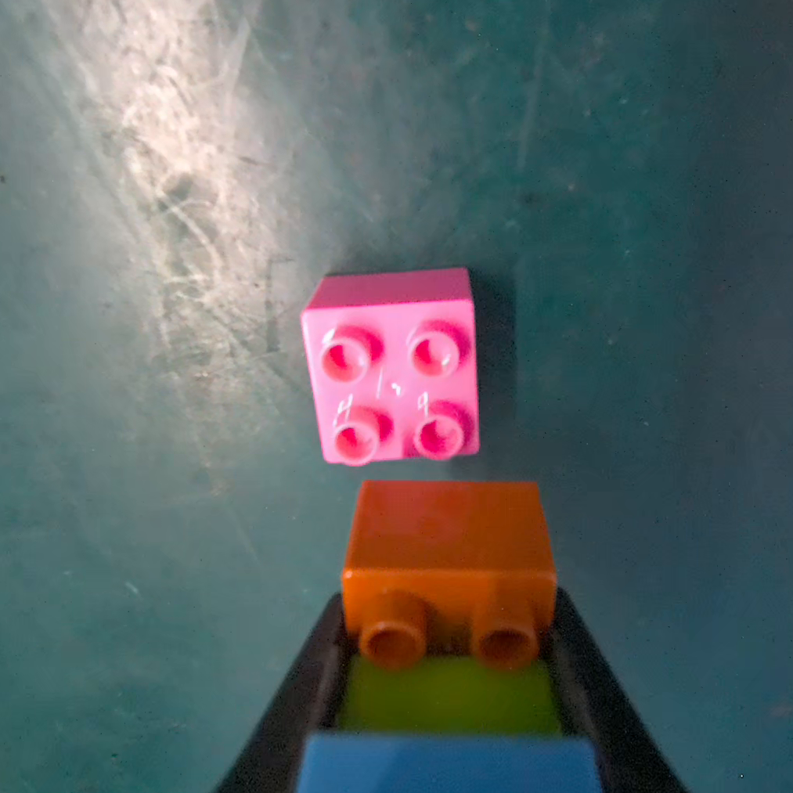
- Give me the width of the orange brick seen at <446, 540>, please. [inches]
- 1.2 inches
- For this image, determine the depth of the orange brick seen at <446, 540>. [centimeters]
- 8.1 centimeters
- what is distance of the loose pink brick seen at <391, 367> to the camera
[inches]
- 3.9 inches
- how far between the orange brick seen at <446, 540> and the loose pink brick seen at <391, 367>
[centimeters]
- 3.1 centimeters
